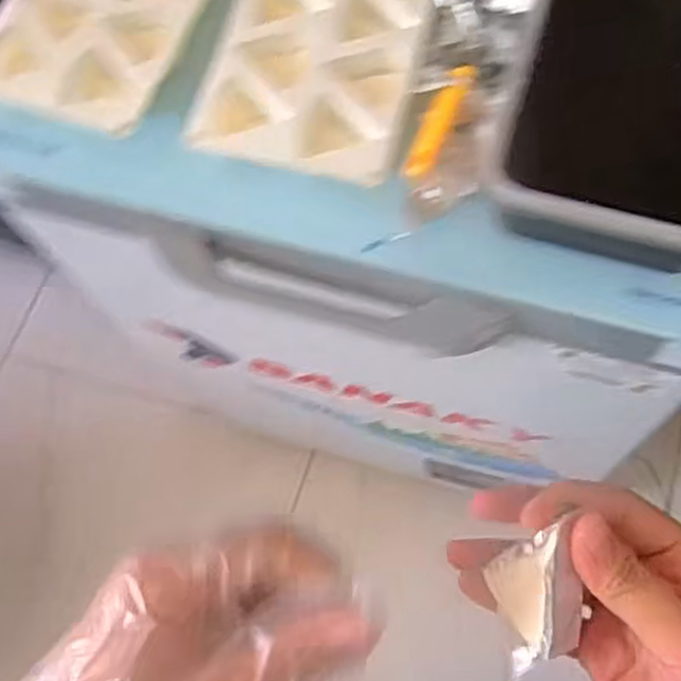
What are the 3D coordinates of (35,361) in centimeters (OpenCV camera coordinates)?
(-51.7, 3.5, 142.3)

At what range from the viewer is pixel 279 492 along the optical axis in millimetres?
1324

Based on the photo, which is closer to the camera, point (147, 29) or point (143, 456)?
point (147, 29)

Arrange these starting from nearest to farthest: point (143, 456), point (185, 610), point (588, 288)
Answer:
point (185, 610) → point (588, 288) → point (143, 456)

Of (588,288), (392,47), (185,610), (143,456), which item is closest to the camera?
(185,610)

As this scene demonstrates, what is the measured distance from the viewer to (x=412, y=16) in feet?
1.95

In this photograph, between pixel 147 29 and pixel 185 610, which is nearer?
pixel 185 610

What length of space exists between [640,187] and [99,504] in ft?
3.41

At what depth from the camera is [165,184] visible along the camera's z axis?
0.59 metres

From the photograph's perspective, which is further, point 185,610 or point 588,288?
point 588,288

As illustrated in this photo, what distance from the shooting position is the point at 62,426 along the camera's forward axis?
1.41 metres

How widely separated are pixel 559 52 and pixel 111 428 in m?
1.00

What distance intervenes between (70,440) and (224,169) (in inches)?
37.34

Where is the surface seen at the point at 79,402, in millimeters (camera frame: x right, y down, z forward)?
(-441, 106, 1417)

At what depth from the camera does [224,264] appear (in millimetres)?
609

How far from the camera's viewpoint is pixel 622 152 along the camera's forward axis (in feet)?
2.33

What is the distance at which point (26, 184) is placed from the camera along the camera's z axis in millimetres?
649

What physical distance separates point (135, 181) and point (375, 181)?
0.579 feet

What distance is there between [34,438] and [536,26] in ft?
3.77

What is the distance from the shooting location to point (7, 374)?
142.0 centimetres

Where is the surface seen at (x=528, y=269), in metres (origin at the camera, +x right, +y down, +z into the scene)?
(0.131, -0.049, 0.539)

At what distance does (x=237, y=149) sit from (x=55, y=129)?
13.9 cm

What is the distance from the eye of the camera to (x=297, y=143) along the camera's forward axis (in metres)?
0.58
